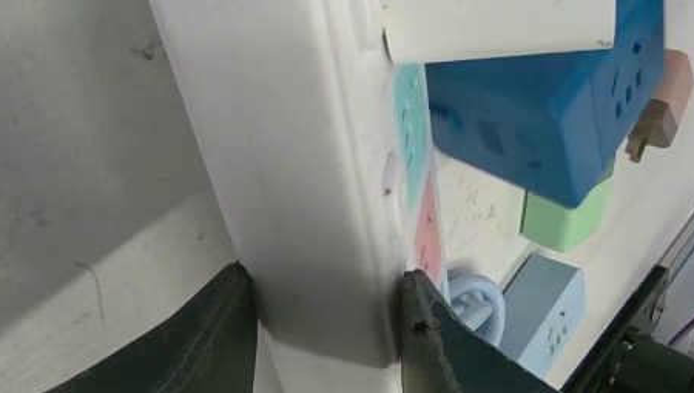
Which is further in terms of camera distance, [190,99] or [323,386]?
[323,386]

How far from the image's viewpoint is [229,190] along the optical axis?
0.399ft

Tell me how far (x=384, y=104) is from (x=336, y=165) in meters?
0.018

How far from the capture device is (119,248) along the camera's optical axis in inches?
6.28

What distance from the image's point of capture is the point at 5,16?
12.5 cm

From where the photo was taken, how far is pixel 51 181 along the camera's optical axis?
0.142 meters

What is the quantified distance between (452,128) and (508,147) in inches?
0.77

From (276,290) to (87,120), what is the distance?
55 millimetres

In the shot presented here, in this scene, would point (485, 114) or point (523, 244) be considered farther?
point (523, 244)

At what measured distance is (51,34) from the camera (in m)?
0.132

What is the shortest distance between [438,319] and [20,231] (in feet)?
0.296

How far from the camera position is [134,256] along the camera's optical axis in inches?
6.43

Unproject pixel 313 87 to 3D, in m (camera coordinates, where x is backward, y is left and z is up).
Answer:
(-0.105, 0.005, 0.017)

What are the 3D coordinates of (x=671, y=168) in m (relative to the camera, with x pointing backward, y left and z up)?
(-0.503, -0.246, 0.021)

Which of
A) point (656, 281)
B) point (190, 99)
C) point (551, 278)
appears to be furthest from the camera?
point (656, 281)

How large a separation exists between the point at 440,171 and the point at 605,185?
0.117 meters

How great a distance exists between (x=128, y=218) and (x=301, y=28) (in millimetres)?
80

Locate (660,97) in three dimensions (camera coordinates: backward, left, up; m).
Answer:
(-0.335, -0.159, 0.050)

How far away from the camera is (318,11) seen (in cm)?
9.8

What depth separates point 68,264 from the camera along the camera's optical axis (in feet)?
0.494

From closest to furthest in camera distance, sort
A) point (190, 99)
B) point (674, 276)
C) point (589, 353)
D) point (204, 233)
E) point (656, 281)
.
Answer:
1. point (190, 99)
2. point (204, 233)
3. point (589, 353)
4. point (656, 281)
5. point (674, 276)

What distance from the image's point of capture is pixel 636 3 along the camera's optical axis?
175mm

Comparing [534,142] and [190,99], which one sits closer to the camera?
[190,99]
